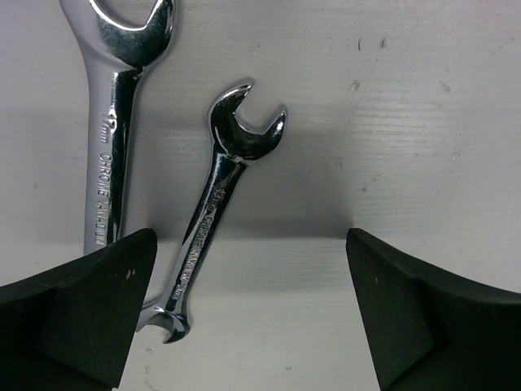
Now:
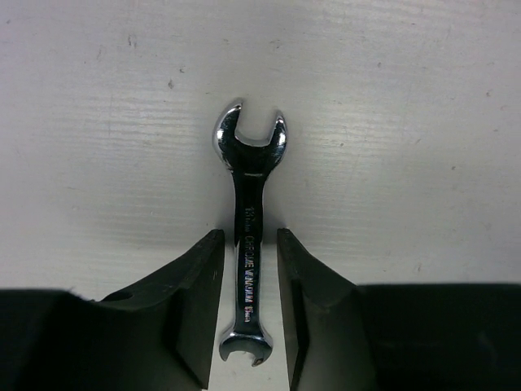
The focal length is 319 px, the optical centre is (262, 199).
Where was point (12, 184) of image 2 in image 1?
[220, 270]
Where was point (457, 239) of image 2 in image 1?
out of view
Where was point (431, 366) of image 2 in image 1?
on the gripper
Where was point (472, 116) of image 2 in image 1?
out of view
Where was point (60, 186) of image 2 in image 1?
[259, 268]
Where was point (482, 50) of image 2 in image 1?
out of view
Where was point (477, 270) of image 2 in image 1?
out of view
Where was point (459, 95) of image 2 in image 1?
out of view
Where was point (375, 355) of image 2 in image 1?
on the gripper
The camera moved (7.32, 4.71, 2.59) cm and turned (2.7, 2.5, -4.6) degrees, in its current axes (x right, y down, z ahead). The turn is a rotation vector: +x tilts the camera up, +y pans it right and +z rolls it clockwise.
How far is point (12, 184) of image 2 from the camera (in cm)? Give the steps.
Match in image 1: (220, 270)
Lens distortion: small
With the camera's turn undone = (220, 270) rotated by (-2.7, -2.5, 4.6) degrees = (199, 282)
Disparity in x = 199 - 12 = 187 px
Pixels from centre = 199 - 262 = -63 px
Depth = (focal length · move right - pixels from centre · move ahead) / disparity = (319 · 7.32 - (-63) · 2.59) / 187 = (2335.08 - (-163.17)) / 187 = 2498.25 / 187 = 13.4 cm
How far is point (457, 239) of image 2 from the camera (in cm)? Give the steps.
Match in image 1: out of view, so can't triangulate
Depth by eye ≈ 15.1 cm
